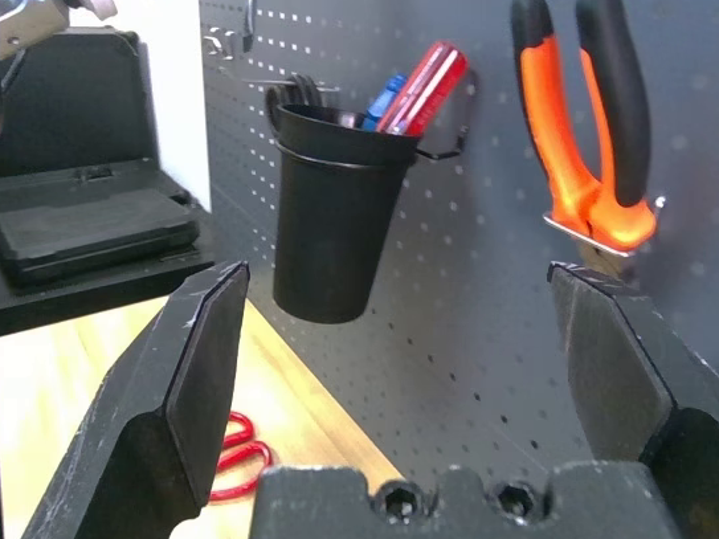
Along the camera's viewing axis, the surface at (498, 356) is 329 millimetres out.
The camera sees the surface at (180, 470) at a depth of 86 millimetres.
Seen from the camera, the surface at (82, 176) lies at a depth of 1259 millimetres.
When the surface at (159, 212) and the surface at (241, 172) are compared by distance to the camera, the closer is the surface at (241, 172).
